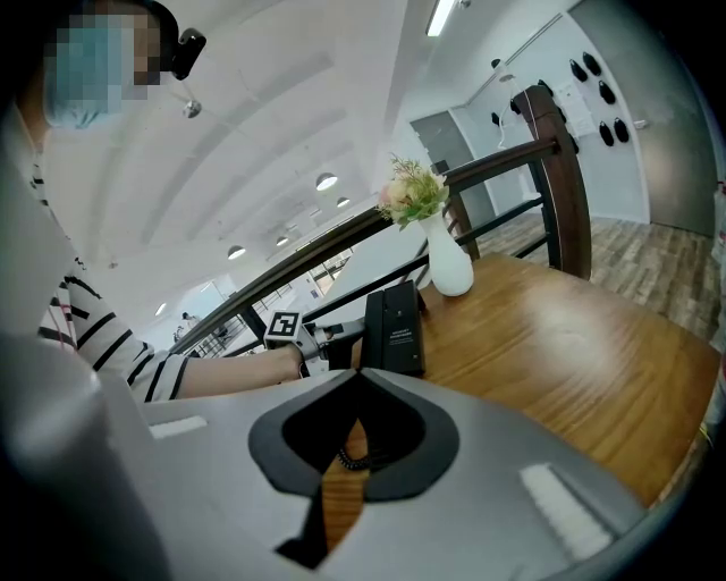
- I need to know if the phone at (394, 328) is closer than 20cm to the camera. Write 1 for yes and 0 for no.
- 0
